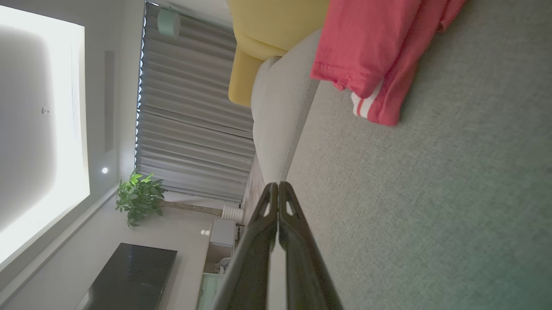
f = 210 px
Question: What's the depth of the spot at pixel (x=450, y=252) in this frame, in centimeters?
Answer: 11.1 centimeters

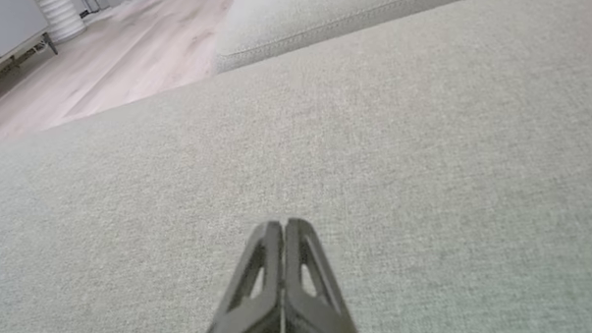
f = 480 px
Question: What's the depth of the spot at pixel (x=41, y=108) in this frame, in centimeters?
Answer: 206.1 centimeters

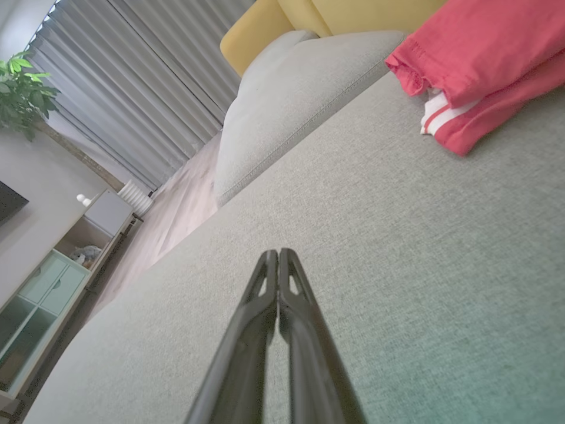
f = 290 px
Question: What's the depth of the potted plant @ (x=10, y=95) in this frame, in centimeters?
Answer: 253.0 centimeters

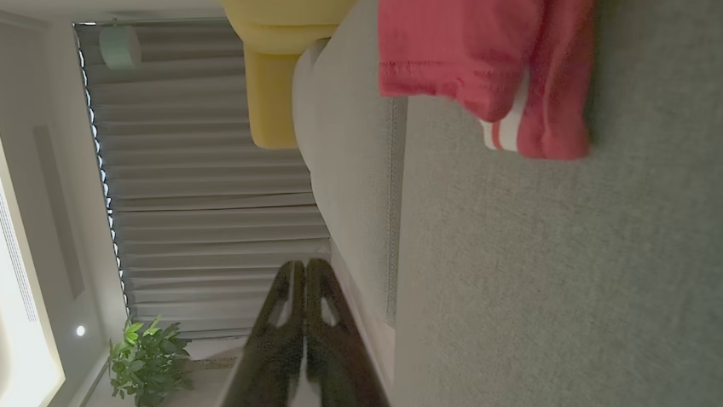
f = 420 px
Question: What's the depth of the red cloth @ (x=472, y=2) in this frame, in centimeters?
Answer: 15.8 centimeters

